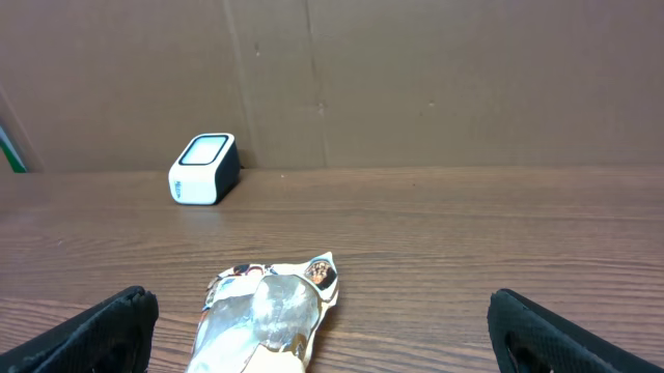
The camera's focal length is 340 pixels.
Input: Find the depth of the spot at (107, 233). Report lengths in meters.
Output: approx. 0.518 m
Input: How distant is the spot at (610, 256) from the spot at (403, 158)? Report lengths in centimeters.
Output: approx. 33.3 cm
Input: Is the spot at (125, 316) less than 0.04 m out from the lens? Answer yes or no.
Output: no
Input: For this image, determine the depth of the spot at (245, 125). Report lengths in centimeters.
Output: approx. 65.9 cm
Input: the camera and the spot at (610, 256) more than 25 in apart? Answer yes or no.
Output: no
